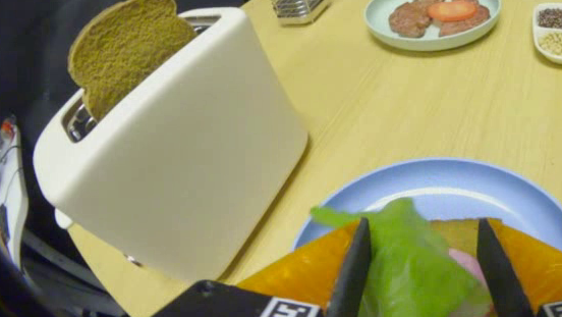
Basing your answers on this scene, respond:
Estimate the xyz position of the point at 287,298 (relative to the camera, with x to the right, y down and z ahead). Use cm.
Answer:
(-0.4, 5.1, 9.8)

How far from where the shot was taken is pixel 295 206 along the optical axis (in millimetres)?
295

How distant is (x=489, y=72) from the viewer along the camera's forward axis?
298 millimetres

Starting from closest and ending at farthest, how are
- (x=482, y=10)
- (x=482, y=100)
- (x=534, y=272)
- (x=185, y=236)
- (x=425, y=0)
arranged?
(x=534, y=272) → (x=185, y=236) → (x=482, y=100) → (x=482, y=10) → (x=425, y=0)

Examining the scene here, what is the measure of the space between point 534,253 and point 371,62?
35.7 cm

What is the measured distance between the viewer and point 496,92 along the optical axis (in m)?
0.277

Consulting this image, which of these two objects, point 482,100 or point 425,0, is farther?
point 425,0

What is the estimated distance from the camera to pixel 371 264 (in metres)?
0.136

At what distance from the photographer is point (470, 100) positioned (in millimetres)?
286

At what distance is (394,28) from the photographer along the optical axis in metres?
0.404

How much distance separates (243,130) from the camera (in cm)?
25.0

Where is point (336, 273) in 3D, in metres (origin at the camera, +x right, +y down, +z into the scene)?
(0.015, 0.048, 0.112)

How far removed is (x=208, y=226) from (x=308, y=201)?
0.323 feet

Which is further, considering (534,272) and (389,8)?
(389,8)

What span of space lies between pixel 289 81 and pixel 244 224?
0.242 m

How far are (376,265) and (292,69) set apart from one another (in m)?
0.369

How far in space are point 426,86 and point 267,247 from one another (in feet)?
0.840

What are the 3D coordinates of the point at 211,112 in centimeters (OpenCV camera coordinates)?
(-5.0, -3.2, 22.3)

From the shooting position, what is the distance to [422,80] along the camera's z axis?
33.5 centimetres

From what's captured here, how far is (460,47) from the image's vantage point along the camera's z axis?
1.131 ft

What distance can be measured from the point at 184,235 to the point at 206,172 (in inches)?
2.29

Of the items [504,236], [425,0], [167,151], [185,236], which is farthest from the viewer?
[425,0]
